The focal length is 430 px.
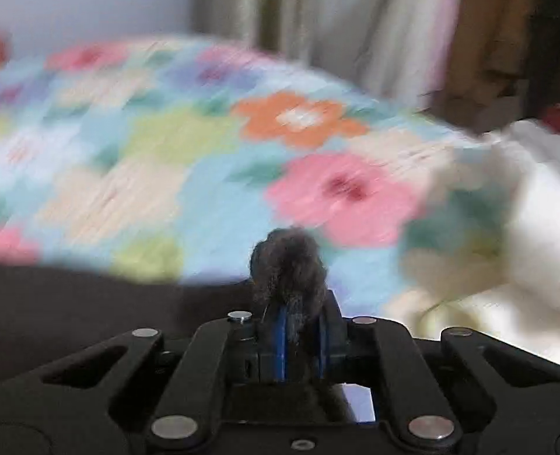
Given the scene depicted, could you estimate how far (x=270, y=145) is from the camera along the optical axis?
0.505 m

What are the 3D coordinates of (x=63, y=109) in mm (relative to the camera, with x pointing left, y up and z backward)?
(301, 157, -526)

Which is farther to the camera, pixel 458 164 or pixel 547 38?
pixel 547 38

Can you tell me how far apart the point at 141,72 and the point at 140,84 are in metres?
0.061

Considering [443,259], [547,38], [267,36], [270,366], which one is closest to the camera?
[270,366]

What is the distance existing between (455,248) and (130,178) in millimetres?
326

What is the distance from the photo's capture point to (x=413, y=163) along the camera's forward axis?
1.668ft

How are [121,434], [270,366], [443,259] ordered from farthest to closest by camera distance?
[443,259], [270,366], [121,434]

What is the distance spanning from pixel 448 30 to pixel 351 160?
0.496 m

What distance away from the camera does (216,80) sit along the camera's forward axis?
653mm

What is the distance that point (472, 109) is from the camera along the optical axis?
820 mm

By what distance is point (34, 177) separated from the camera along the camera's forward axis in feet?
1.314

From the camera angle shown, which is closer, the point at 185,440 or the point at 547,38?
the point at 185,440

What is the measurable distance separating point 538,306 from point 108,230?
340 millimetres

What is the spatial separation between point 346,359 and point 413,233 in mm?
325

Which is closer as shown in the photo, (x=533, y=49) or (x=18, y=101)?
(x=18, y=101)

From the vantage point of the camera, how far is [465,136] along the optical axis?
610 millimetres

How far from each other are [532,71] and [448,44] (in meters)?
0.186

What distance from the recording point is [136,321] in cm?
27.3

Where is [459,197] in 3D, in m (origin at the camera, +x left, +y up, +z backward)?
(-0.203, 0.032, -0.457)

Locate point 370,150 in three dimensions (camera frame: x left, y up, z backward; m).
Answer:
(-0.113, 0.095, -0.522)

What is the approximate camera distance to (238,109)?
57.6 centimetres

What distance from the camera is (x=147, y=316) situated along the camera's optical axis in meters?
0.278
